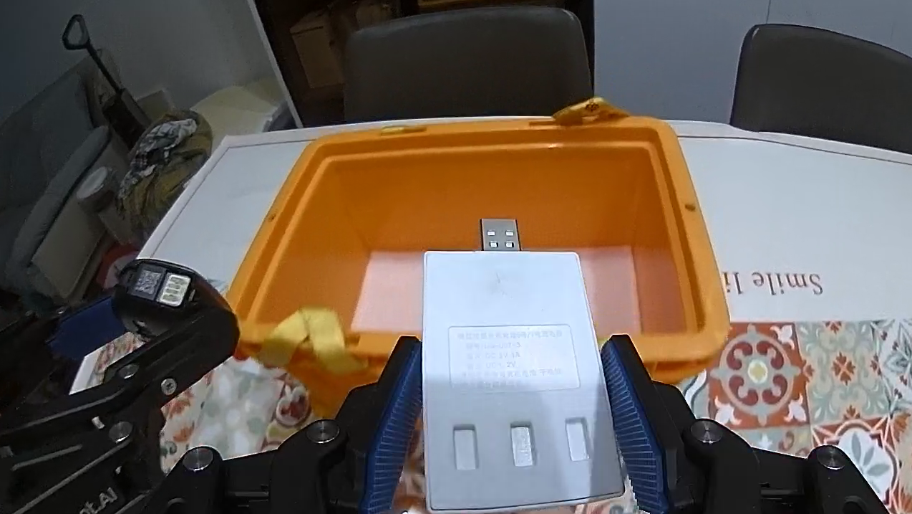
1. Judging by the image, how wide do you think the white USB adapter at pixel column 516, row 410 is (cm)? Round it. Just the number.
4
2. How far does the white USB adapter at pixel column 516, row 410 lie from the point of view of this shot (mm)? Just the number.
101
